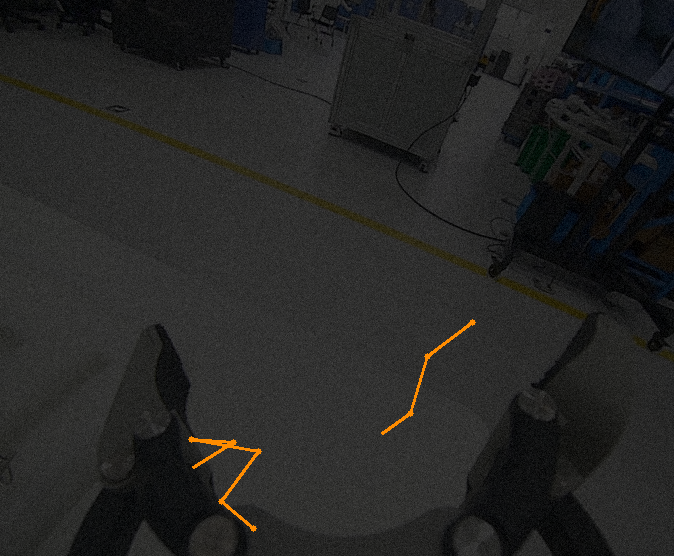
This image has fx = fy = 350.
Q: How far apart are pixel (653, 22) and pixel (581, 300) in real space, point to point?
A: 1.32 m
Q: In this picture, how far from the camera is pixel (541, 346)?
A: 1.47 m
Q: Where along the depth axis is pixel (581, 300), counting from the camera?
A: 1.89 m
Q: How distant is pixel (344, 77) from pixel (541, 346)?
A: 2.42 m
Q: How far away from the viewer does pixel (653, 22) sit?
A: 1.32 m
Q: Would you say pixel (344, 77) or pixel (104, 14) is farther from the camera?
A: pixel (104, 14)
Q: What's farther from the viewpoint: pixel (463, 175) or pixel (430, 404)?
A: pixel (463, 175)
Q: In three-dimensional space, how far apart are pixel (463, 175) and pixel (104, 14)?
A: 4.59 m
